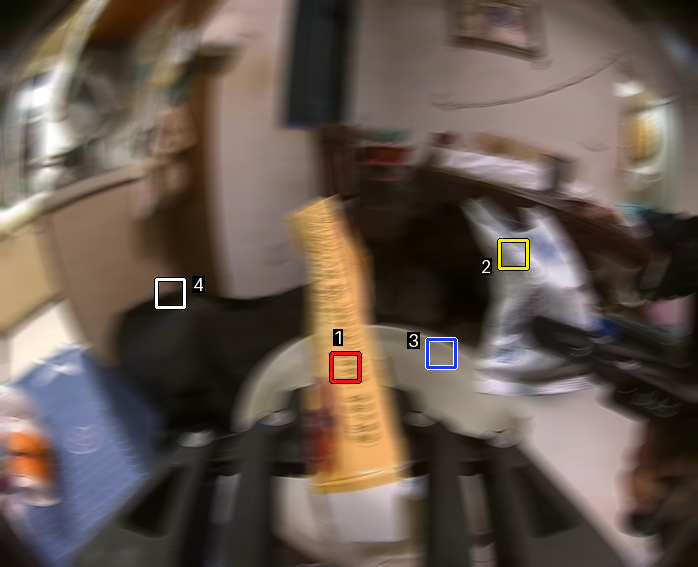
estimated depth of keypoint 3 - 11.0 inches
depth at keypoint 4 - 31.8 inches
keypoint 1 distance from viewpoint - 2.8 inches
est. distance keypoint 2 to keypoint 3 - 6.7 inches
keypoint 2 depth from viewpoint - 5.2 inches
